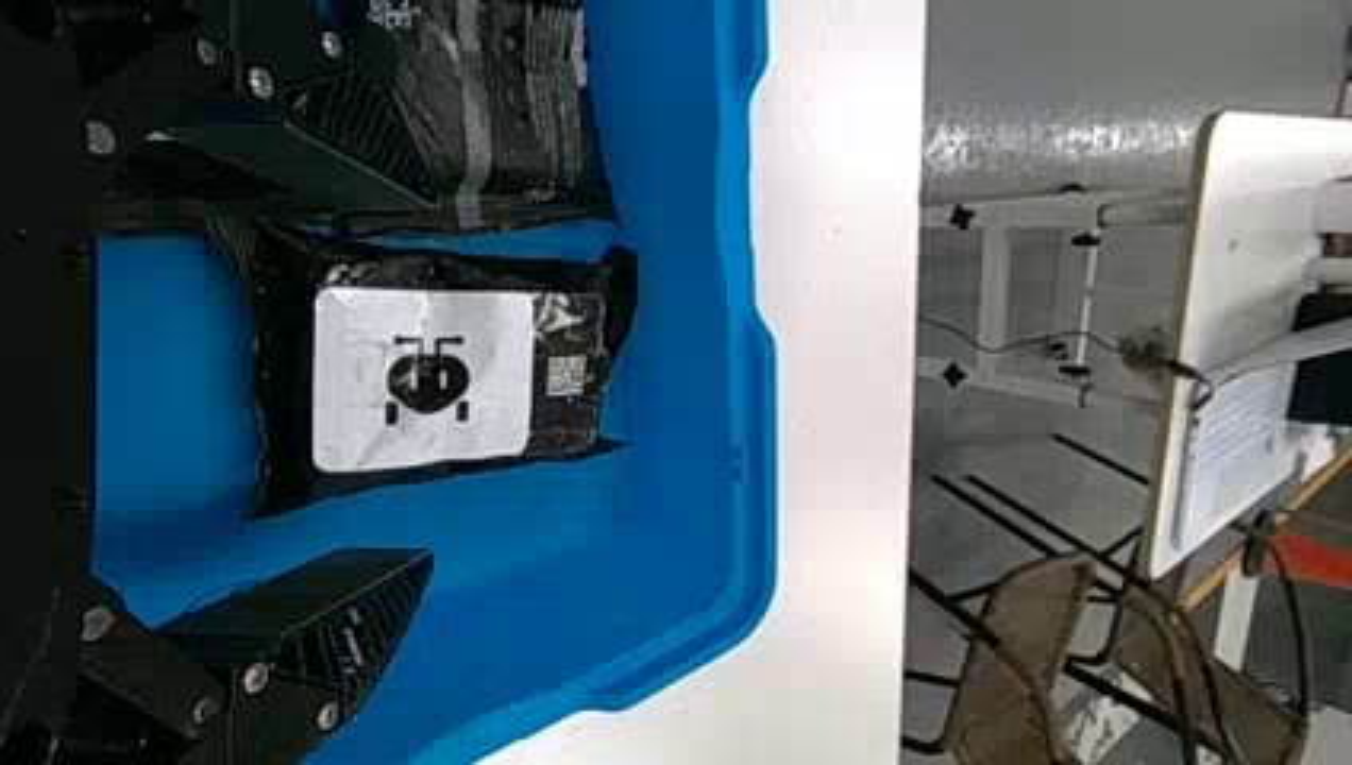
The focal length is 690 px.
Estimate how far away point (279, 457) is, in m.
0.212
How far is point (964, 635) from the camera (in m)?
2.090
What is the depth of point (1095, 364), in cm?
228.0
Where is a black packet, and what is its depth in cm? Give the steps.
Location: (435, 355)
Edges: (256, 368), (610, 368)
Apparent span = 610 - 256 = 354 px
Physical span ≈ 11.2 cm
Distance = focal length · physical span / apparent span = 690 · 11.2 / 354 = 21.8 cm
